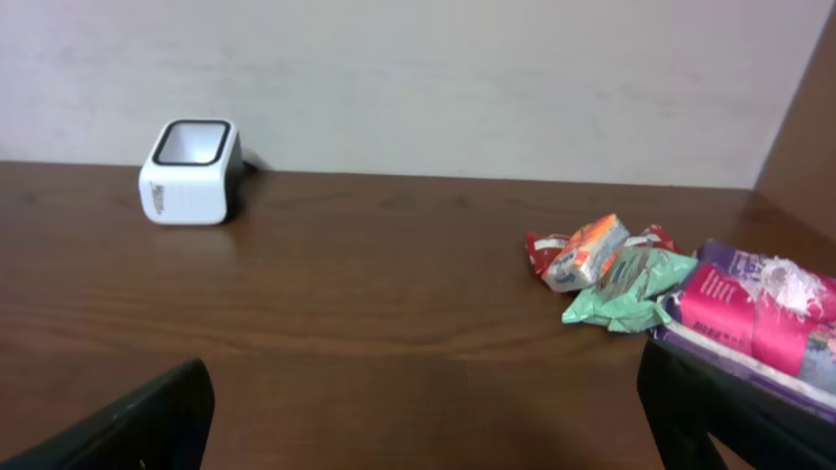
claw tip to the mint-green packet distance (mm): 299
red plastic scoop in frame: no
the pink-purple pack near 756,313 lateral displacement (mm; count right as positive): 242
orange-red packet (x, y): 584,251
